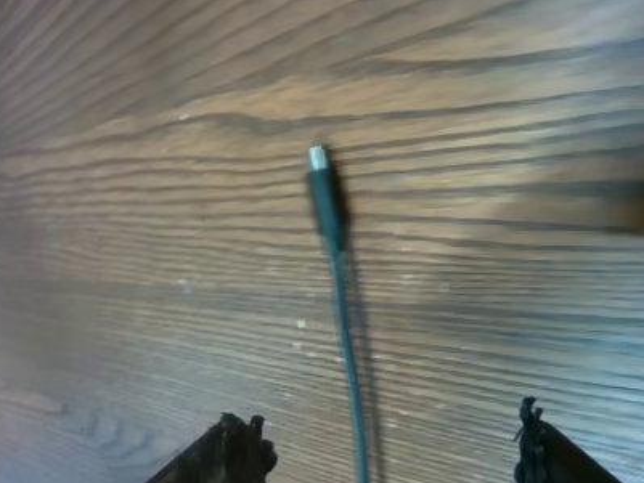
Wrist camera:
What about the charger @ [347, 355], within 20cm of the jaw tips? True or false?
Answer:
true
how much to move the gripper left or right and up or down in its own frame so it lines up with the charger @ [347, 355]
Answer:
1.7cm to the left, 3.7cm down
